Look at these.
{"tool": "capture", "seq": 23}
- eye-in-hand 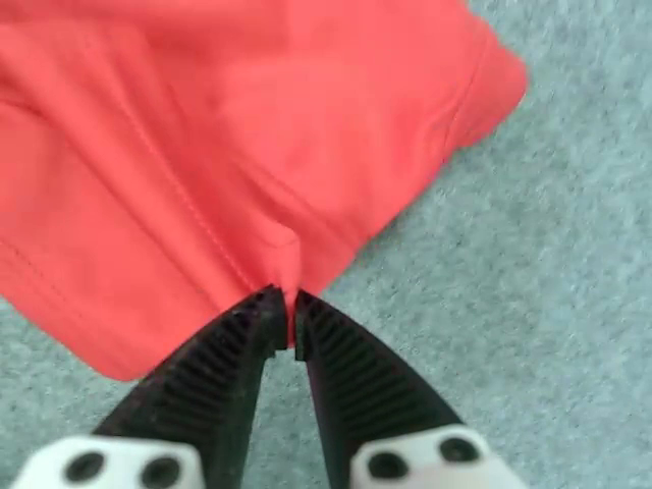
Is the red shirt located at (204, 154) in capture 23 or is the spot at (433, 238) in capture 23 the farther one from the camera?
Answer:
The spot at (433, 238) in capture 23.
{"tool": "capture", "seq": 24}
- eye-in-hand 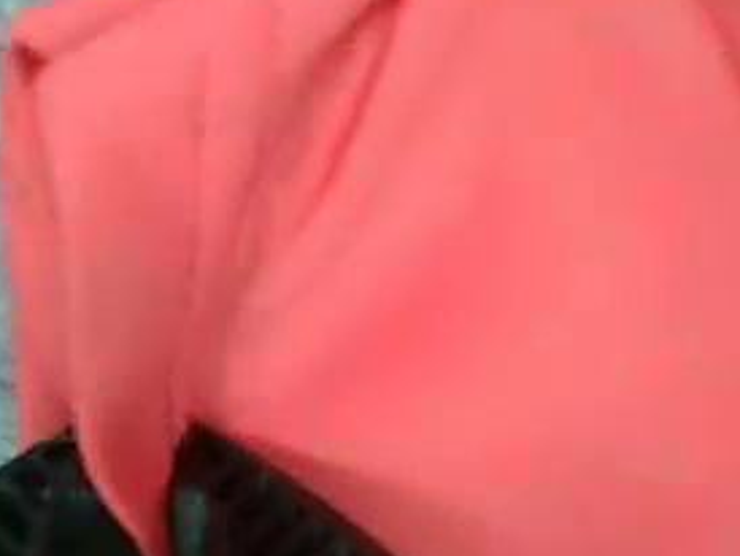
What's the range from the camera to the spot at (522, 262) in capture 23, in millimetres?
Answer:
244 millimeters.
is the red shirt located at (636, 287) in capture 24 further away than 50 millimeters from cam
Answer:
Yes.
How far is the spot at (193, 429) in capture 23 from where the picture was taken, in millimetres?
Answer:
83 millimeters.
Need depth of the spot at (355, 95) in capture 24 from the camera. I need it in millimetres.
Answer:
101 millimeters.
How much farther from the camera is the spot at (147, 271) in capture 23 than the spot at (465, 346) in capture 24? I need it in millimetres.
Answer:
70 millimeters.
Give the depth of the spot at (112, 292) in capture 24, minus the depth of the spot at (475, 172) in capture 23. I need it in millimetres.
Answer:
-122 millimeters.
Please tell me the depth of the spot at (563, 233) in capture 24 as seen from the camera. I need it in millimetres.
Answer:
107 millimeters.
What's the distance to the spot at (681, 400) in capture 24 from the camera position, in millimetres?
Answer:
114 millimeters.
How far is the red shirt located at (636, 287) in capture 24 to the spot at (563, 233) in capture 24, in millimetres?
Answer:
8 millimeters.
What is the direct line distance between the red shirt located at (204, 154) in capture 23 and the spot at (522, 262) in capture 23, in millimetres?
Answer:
171 millimeters.
